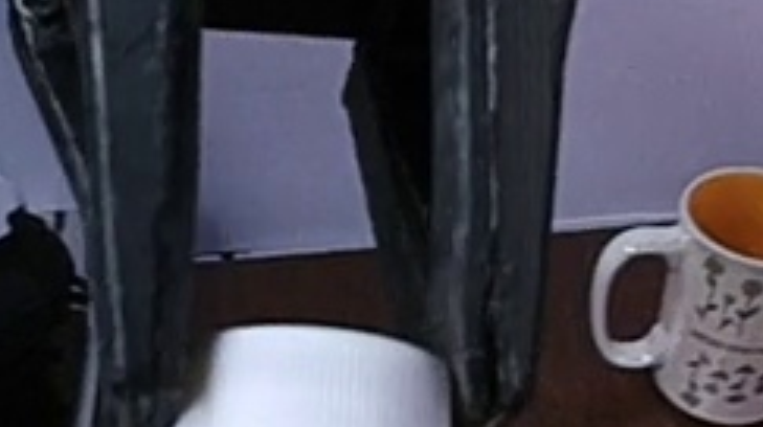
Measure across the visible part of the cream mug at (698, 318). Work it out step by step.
True span ~ 13.3 cm
Edges: (671, 400), (748, 170)
Span in pixels = sqrt((748 - 671)**2 + (400 - 170)**2) = 243 px
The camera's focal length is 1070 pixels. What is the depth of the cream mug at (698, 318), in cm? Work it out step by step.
Depth = focal length * true span / span in pixels = 1070 * 13.3 / 243 = 58.6 cm
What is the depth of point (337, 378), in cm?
8.4
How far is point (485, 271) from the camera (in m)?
0.09
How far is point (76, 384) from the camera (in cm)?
61.1
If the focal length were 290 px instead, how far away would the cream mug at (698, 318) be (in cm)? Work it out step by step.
Depth = focal length * true span / span in pixels = 290 * 13.3 / 243 = 15.9 cm
